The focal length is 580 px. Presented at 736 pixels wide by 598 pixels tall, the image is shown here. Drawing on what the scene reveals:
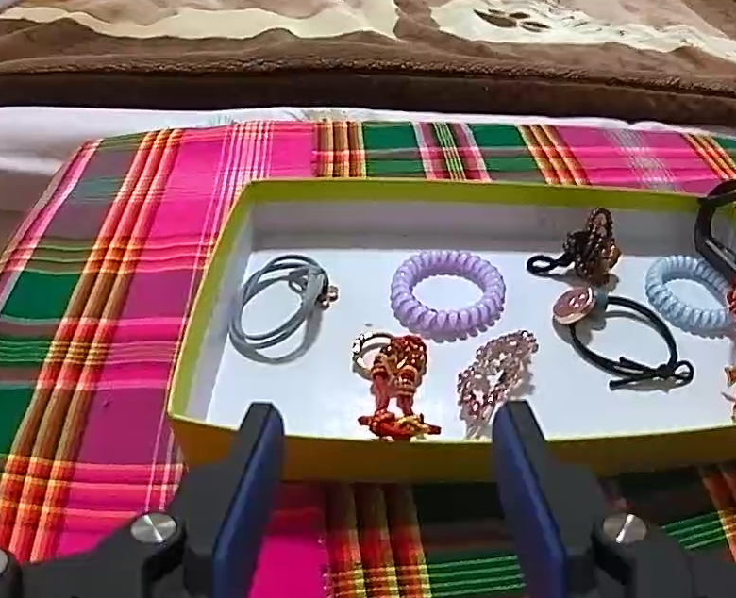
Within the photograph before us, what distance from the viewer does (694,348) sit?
9.51 inches

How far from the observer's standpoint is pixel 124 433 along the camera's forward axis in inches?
8.24

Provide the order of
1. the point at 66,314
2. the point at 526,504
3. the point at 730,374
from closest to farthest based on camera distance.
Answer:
1. the point at 526,504
2. the point at 730,374
3. the point at 66,314

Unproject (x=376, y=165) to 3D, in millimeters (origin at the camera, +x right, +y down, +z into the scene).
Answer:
(5, -83, 355)

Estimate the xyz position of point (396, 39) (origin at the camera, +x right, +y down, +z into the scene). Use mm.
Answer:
(34, -318, 661)

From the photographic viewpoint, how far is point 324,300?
0.262 meters

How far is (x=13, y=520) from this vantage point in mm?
175

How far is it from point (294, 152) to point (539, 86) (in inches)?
10.99

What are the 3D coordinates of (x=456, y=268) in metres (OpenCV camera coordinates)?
(0.042, -0.015, 0.276)

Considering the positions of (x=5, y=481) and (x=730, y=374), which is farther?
(x=730, y=374)

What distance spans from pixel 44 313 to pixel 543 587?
257 millimetres

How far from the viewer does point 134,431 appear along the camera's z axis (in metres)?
0.210

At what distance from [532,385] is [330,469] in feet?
0.300

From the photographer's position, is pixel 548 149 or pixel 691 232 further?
pixel 548 149

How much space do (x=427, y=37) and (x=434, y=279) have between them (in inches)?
20.58

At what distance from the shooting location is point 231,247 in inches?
10.27

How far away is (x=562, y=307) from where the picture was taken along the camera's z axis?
0.820 feet

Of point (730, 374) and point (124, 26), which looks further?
point (124, 26)

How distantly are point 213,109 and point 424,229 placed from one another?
0.319m

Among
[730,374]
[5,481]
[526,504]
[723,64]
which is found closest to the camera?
[526,504]

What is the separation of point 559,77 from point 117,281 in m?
0.447

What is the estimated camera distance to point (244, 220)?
0.913ft

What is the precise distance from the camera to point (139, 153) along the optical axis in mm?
368
